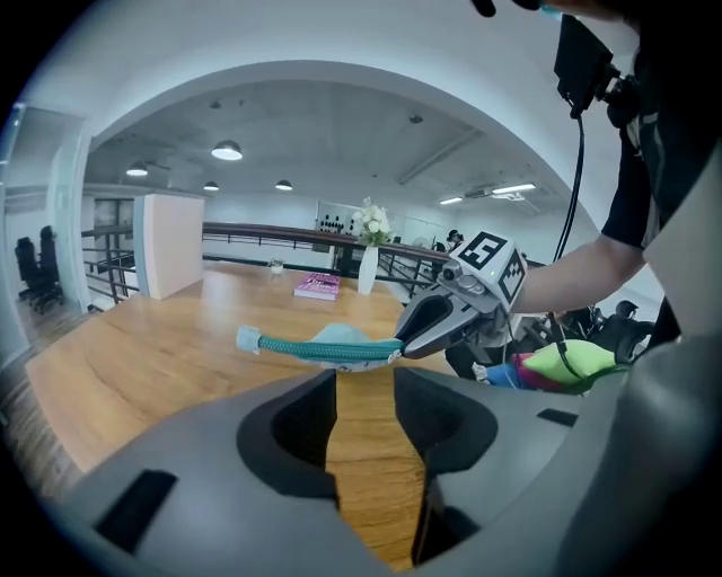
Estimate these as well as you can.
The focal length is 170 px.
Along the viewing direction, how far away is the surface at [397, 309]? 664 millimeters
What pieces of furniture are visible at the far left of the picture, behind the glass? Black office chairs.
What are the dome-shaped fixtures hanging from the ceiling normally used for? Lighting the room.
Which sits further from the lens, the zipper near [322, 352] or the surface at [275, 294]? The surface at [275, 294]
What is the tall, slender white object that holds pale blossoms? It is a vase containing white flowers.
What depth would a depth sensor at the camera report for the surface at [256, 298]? 524 millimeters
